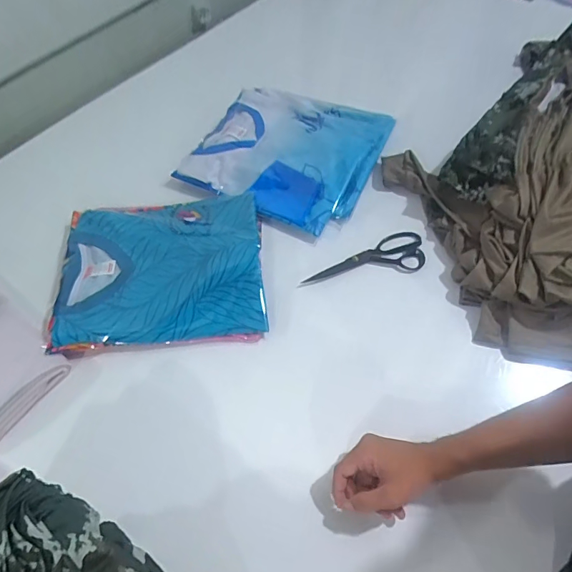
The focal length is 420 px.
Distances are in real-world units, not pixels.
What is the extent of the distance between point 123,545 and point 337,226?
557 millimetres

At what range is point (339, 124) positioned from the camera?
0.829 meters

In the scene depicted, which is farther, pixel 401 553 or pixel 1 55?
pixel 1 55

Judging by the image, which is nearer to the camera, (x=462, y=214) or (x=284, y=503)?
(x=284, y=503)

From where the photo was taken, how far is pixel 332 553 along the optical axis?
1.634 ft

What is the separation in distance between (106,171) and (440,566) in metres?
0.862

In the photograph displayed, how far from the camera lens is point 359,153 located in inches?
30.94

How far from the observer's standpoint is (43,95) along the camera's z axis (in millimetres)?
1014

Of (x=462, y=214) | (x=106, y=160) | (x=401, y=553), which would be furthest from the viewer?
(x=106, y=160)

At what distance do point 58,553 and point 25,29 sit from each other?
51.08 inches

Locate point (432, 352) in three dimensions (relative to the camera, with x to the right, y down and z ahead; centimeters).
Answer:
(22.0, 9.9, 62.7)

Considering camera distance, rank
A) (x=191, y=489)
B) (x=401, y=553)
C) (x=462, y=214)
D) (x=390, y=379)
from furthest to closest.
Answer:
(x=462, y=214) > (x=390, y=379) > (x=191, y=489) > (x=401, y=553)

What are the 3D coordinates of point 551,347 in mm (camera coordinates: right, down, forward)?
(381, 89, 600)

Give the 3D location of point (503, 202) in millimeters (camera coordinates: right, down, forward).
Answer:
(325, -125, 626)

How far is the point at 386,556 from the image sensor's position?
494mm

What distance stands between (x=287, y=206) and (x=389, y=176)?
210mm

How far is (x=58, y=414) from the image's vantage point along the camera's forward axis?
0.593 meters

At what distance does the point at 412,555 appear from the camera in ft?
1.627

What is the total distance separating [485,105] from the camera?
148.3 centimetres

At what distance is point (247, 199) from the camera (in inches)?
30.17

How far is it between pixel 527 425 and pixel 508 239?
29.8 cm

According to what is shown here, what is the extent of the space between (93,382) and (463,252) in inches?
23.85

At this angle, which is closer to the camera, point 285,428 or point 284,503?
point 284,503
